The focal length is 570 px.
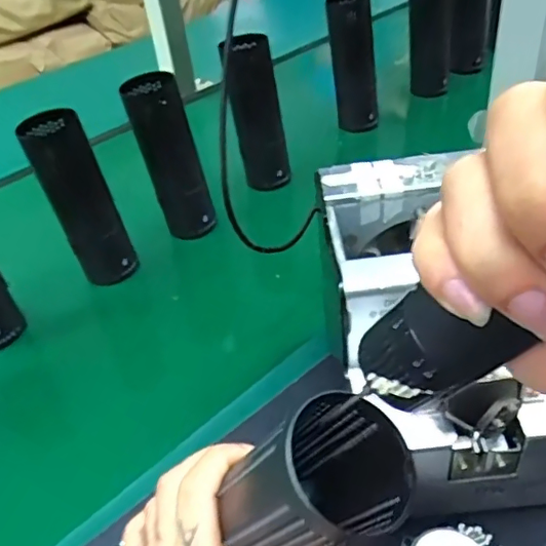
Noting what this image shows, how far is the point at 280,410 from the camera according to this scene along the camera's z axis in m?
0.43

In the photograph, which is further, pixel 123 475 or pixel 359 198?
pixel 123 475

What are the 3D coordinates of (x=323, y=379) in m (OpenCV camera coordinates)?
(0.040, 0.083, 0.448)

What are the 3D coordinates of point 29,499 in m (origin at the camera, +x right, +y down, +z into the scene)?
(-0.222, 0.207, 0.522)

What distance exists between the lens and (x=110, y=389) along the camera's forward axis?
58.2 cm

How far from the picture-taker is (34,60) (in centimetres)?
187.5

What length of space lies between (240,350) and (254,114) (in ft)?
0.86

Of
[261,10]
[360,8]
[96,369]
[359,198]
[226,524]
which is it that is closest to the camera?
[226,524]

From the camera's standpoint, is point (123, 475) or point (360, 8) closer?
point (123, 475)

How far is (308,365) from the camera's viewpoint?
46.0cm

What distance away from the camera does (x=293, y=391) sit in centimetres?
43.9

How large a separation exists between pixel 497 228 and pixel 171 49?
2.833ft

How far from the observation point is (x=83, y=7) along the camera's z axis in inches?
74.73

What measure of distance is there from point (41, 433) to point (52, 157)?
0.849 feet

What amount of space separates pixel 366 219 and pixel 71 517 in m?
0.39

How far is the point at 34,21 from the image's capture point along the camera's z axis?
1816 millimetres

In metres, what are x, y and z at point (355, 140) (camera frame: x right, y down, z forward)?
(0.112, -0.181, 0.779)

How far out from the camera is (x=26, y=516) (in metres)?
0.52

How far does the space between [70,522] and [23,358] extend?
159 millimetres

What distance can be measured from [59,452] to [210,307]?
20.6 centimetres

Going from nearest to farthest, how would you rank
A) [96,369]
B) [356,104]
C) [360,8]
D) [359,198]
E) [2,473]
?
1. [359,198]
2. [2,473]
3. [96,369]
4. [360,8]
5. [356,104]

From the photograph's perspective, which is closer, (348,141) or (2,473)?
(2,473)

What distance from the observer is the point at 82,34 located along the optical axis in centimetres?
191.2
